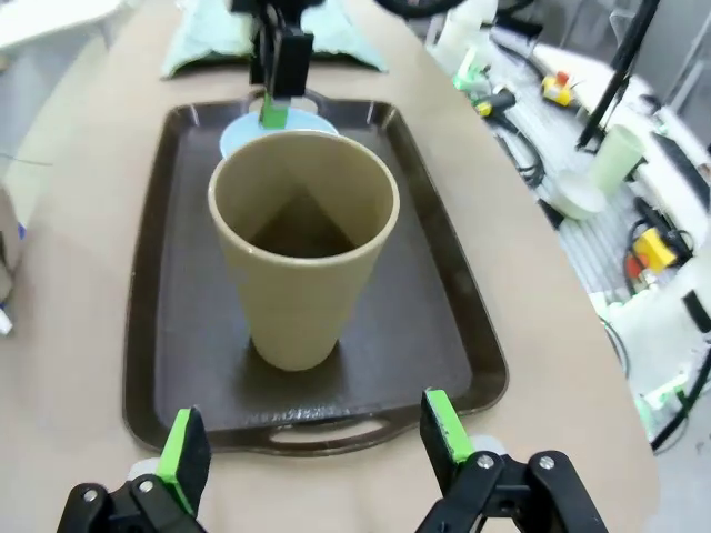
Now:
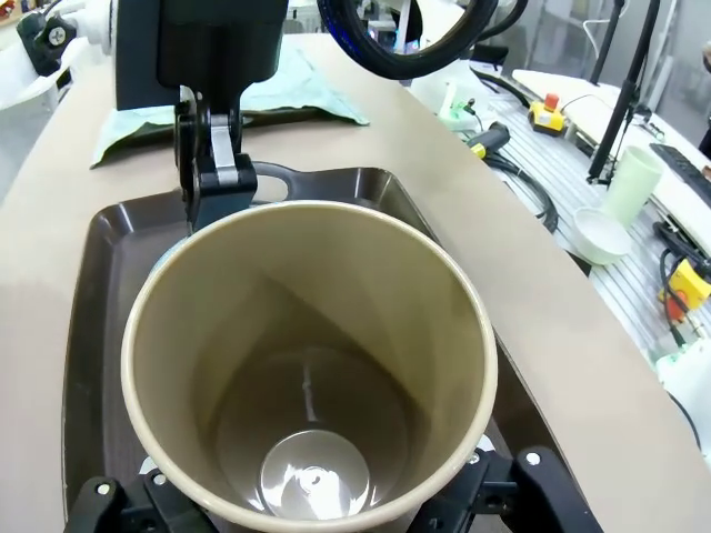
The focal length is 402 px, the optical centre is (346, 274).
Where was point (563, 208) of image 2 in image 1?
[550, 167]
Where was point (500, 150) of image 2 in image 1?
[505, 112]
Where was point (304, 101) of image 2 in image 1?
[339, 47]
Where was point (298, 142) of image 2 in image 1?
[329, 78]
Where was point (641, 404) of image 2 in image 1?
[566, 303]
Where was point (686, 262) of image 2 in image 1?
[652, 231]
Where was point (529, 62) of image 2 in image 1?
[565, 42]
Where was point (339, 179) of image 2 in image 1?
[357, 107]
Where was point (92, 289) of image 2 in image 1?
[167, 159]
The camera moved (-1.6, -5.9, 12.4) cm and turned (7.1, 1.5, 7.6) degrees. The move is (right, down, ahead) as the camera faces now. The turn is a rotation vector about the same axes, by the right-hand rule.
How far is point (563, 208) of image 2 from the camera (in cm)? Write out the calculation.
In image 1: (550, 167)
Lens distortion: too large to triangulate
Estimated depth ≈ 67.4 cm
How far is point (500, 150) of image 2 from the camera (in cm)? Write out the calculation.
In image 1: (505, 112)
Lens distortion: too large to triangulate
Estimated depth ≈ 79.0 cm
